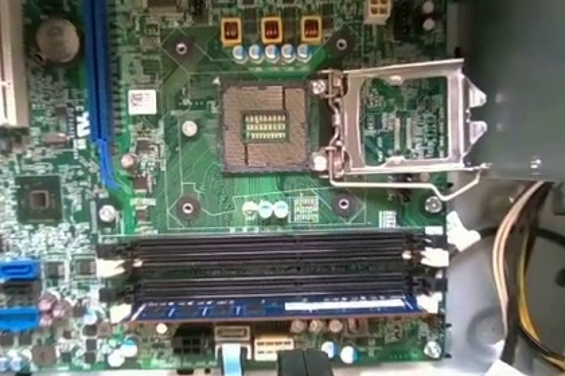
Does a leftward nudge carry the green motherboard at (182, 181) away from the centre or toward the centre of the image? away from the centre
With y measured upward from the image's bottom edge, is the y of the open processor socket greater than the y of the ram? yes
